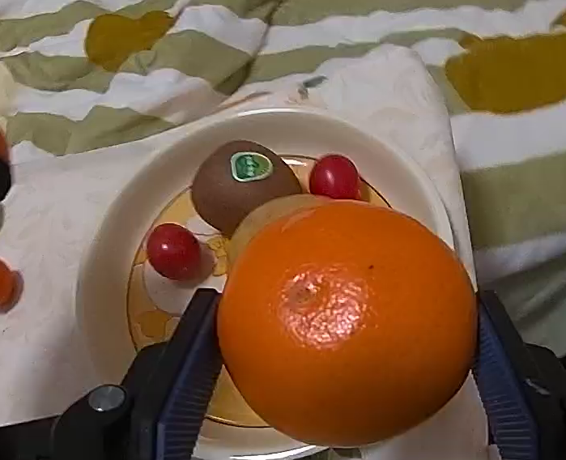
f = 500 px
Is the separation between the spot at (526,381) and the camera under 0.1 m?
Yes

Camera distance of the spot at (206,88)?
About 0.598 m

For the spot at (306,278) and the spot at (222,206), whose distance to the camera is larger?
The spot at (222,206)

What's the camera's distance to the spot at (76,189)?
About 0.348 m

Between the spot at (389,402) and the spot at (46,17), which is at greater depth?
The spot at (46,17)

